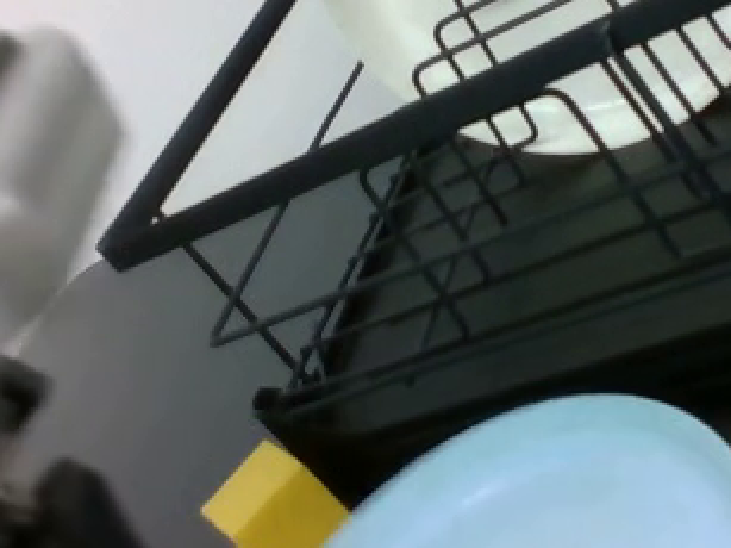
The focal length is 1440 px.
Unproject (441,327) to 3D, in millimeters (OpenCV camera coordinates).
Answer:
(29, 21, 558)

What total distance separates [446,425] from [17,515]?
272mm

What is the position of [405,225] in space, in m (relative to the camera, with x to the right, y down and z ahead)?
(0.018, -0.022, 0.644)

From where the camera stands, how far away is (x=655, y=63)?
513 millimetres

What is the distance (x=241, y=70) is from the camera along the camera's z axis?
597 millimetres

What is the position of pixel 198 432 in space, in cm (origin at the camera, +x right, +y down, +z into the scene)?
(-7.3, 7.0, 64.5)

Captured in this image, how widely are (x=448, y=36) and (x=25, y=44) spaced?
339 millimetres

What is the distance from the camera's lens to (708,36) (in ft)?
1.826

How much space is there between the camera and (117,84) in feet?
2.884

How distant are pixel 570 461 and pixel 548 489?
1.2 cm

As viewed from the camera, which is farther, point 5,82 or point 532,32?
point 532,32

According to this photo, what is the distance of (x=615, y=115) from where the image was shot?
572 mm

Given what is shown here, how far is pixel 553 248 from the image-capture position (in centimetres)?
55.1

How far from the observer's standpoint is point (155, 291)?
30.60 inches

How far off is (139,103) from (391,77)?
32.5 cm

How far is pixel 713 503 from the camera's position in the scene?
16.37 inches

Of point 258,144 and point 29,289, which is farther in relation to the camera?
point 258,144

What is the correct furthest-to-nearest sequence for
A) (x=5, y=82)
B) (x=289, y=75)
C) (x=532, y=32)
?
(x=289, y=75)
(x=532, y=32)
(x=5, y=82)

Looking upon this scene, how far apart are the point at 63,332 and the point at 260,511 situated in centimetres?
32.3

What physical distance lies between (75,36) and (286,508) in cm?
42.6

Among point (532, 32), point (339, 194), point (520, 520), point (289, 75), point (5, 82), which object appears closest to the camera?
point (5, 82)

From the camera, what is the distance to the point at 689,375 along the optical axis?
0.469 meters

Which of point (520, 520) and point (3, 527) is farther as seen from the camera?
point (520, 520)
